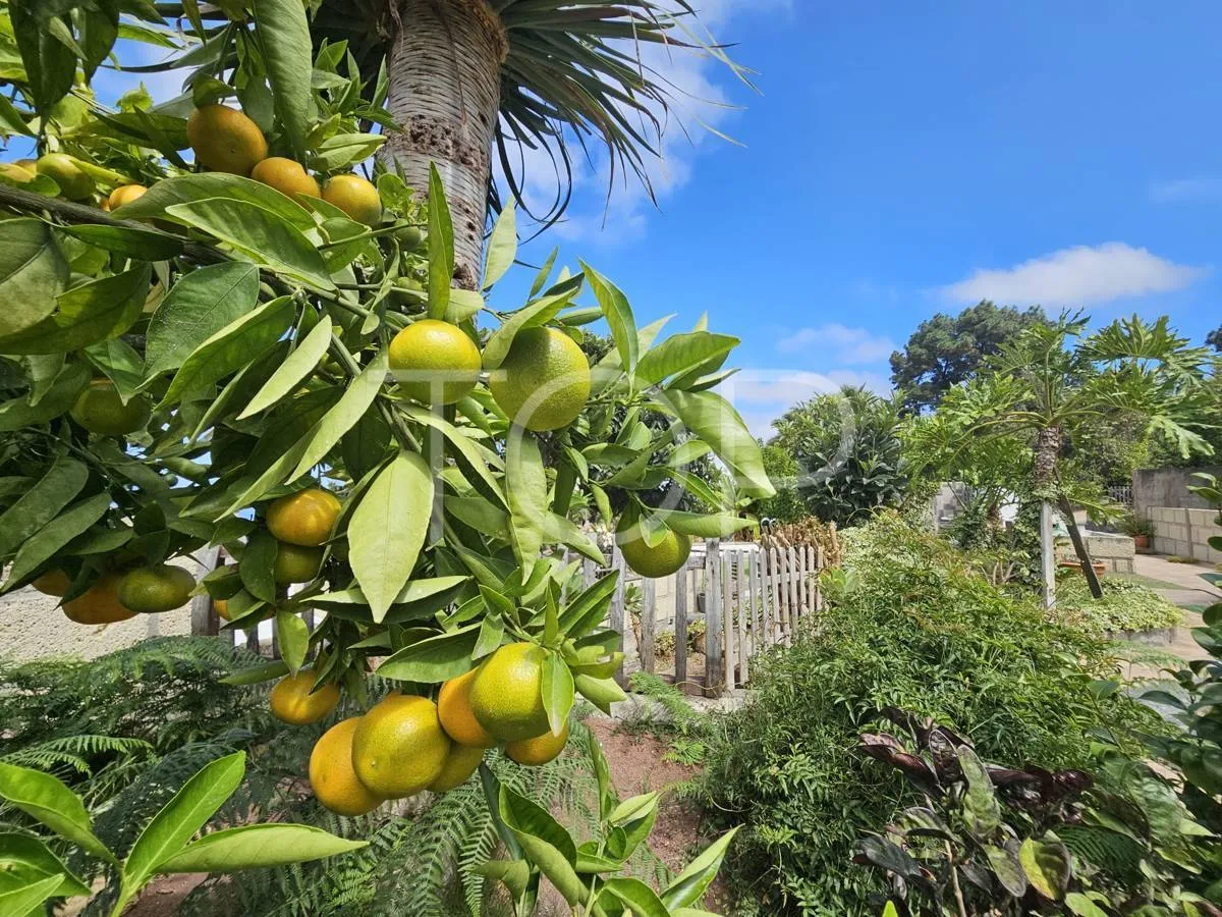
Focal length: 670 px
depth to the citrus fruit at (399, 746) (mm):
421
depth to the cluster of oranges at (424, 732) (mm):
431
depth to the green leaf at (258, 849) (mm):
317
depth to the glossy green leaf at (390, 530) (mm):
363
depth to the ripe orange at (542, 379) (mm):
398
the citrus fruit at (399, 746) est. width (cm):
6.0
